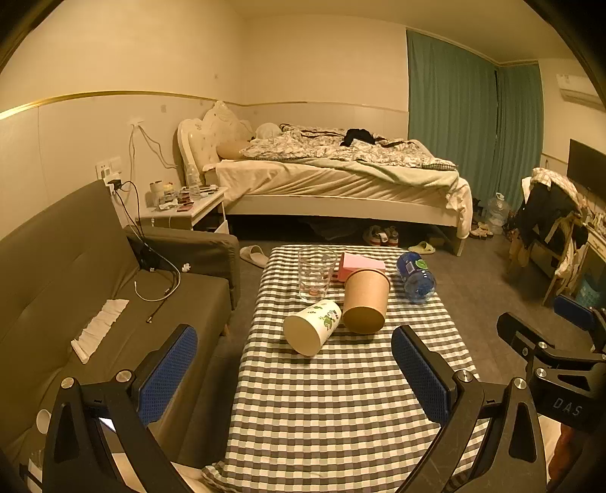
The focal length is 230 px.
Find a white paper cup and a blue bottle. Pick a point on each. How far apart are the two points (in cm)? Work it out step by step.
White paper cup: at (308, 329), depth ≈ 32.7 cm
Blue bottle: at (419, 281), depth ≈ 42.5 cm
Offset across the image ≈ 24.2 cm
Depth offset = 42.5 − 32.7 = 9.8 cm
Distance = √(offset across the image² + depth offset²) = √(24.2² + 9.8²) = 26.1 cm
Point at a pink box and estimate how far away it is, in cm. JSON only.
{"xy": [350, 262], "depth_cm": 47.3}
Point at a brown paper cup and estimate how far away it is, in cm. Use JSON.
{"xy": [367, 286], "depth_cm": 37.7}
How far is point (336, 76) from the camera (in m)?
2.131
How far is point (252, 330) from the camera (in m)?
0.394
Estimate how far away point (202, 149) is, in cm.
145.9
